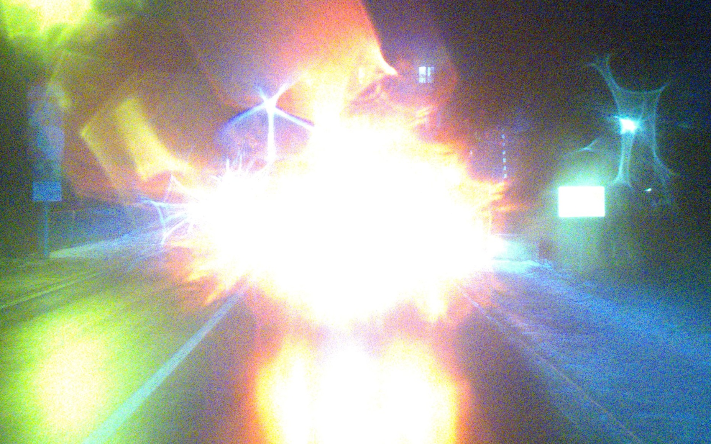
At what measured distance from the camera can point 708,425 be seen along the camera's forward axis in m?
8.34

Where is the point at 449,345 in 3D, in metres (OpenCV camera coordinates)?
(0.93, 1.23, 13.08)

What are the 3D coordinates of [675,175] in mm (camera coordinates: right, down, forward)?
(6284, -903, 25736)

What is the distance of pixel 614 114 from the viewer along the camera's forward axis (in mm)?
25857

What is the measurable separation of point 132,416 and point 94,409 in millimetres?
341

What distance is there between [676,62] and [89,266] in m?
12.1

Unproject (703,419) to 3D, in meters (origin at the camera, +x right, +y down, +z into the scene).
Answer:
(2.28, 1.29, 8.63)

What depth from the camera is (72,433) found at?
27.6 ft

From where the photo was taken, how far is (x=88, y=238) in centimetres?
3288

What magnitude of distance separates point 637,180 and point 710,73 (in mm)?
2463

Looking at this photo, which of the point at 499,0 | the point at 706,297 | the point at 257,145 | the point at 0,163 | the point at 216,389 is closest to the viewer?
the point at 216,389

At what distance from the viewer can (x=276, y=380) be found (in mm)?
10789

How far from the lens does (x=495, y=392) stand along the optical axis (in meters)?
10.3

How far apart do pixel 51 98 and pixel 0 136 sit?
14.7 metres

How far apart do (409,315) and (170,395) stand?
577cm

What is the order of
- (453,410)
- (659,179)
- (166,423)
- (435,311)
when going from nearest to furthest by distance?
1. (166,423)
2. (453,410)
3. (435,311)
4. (659,179)

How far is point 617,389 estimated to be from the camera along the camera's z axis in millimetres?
10136

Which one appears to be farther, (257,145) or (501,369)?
(257,145)

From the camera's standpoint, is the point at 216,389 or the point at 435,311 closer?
the point at 216,389

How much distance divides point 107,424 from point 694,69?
63.0ft

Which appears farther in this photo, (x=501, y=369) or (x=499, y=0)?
(x=499, y=0)

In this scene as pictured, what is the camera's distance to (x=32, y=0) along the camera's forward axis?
2760 cm

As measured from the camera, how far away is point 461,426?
8.91 meters
